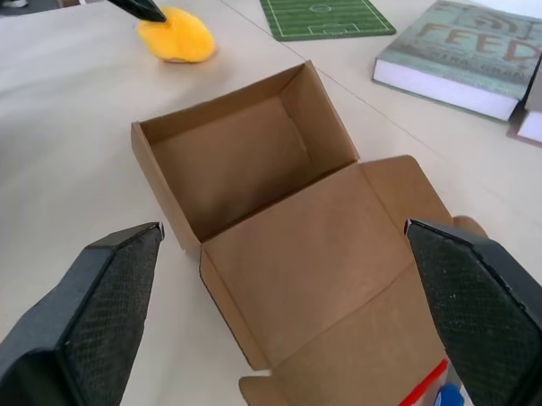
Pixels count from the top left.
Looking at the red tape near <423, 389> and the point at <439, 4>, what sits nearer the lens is the red tape near <423, 389>.
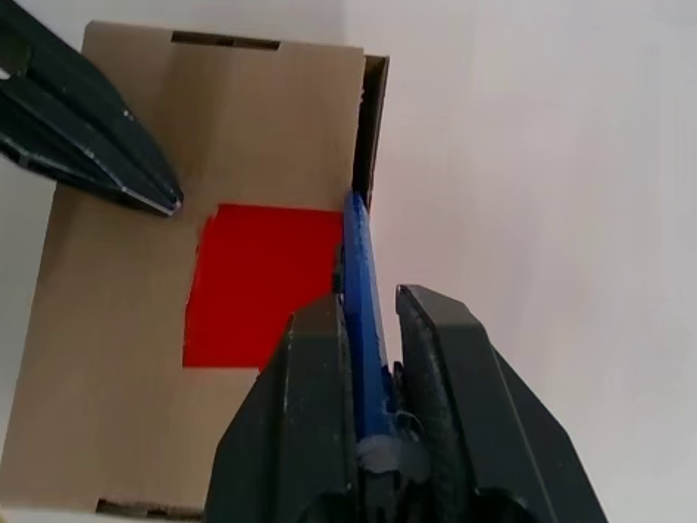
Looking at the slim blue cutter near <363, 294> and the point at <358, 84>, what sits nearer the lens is the slim blue cutter near <363, 294>.
